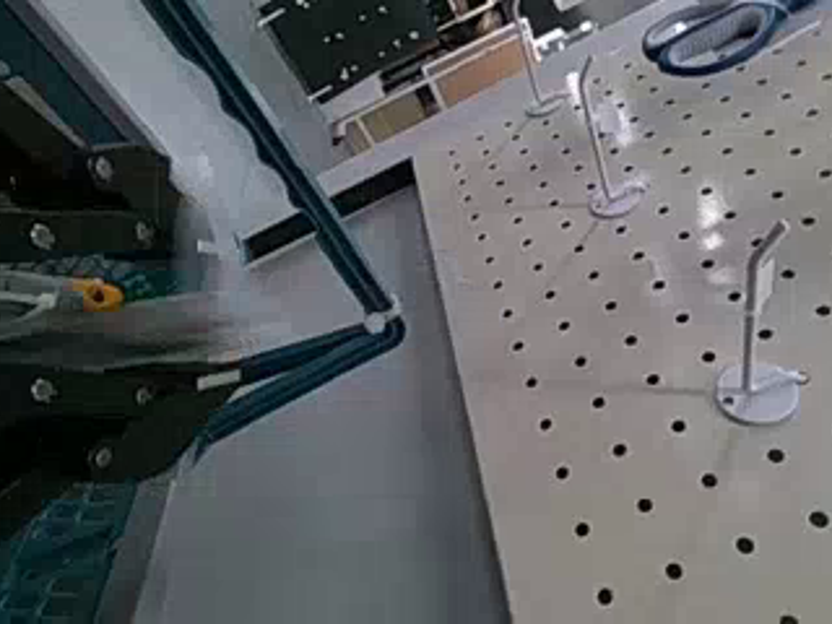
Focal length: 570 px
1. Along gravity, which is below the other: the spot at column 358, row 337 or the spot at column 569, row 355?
The spot at column 569, row 355
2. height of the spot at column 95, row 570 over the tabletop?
8.9 centimeters
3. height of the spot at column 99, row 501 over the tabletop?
8.8 centimeters
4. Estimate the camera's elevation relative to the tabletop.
24.2 centimeters
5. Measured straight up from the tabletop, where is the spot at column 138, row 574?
9.0 centimeters
